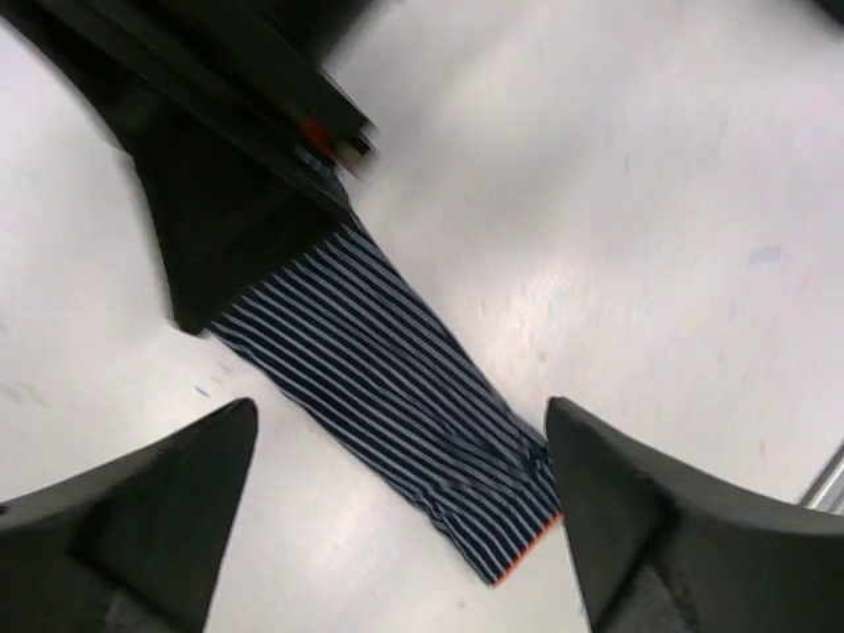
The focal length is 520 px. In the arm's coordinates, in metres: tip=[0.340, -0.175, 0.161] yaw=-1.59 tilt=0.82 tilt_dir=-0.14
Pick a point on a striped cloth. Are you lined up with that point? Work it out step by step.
Striped cloth: pixel (335, 326)
Going straight down, the gripper lands at: (377, 354)
Error right in the image: about -0.024 m
Error up in the image: about 0.017 m
Image right, in the arm's axes = (cos(yaw), sin(yaw)) = (cos(-1.59), sin(-1.59)) = (-0.019, -1.000)
Image up, in the arm's axes = (-sin(yaw), cos(yaw)) = (1.000, -0.019)
Move = error right * image right + error up * image up = -0.024 * (-0.019, -1.000) + 0.017 * (1.000, -0.019) = (0.017, 0.024) m
New position = tip + move = (0.340, -0.175) + (0.017, 0.024) = (0.357, -0.151) m
Distance to move = sqrt(0.017^2 + 0.024^2) = 0.029 m
Lined up (within 0.02 m)? 0.029 >= 0.02, so no
